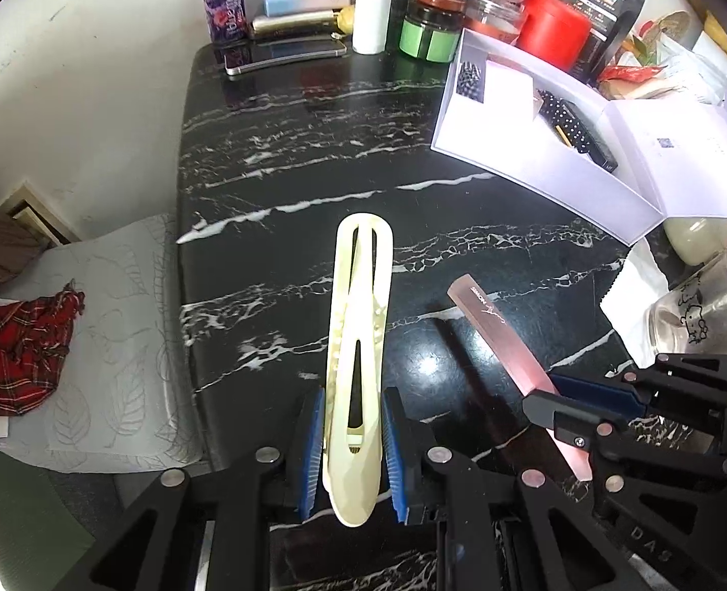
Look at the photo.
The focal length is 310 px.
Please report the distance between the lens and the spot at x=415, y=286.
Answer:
Around 18.4 cm
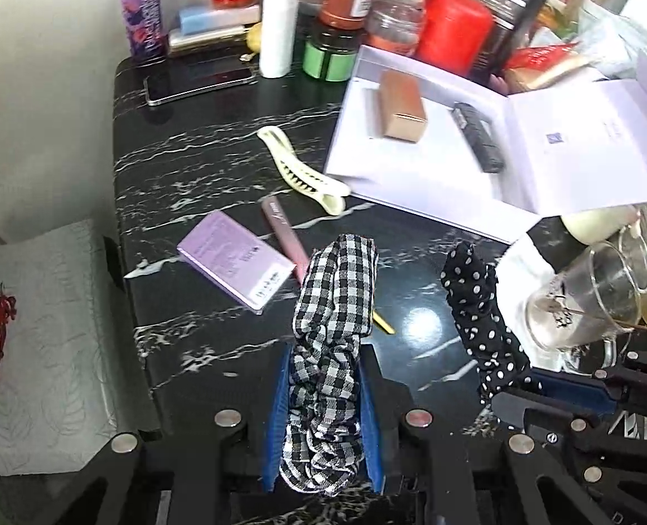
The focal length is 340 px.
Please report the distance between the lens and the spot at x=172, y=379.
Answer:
Around 23.8 cm
